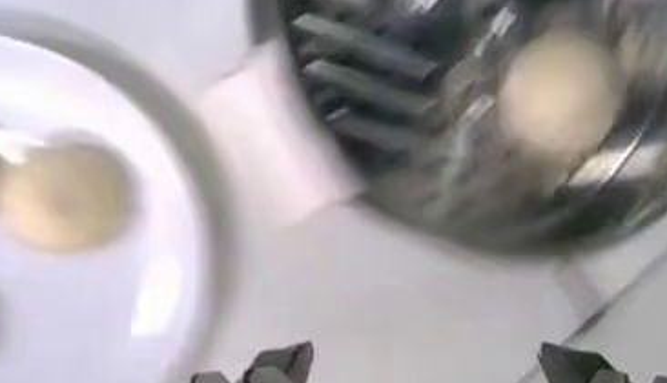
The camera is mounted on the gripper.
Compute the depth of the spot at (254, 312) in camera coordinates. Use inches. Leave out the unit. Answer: 19.6
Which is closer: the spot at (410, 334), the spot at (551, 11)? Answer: spot at (551, 11)
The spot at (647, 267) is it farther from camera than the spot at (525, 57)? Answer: Yes
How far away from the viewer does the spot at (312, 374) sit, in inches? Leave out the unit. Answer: 20.1
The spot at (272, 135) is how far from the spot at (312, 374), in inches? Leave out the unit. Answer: 8.0
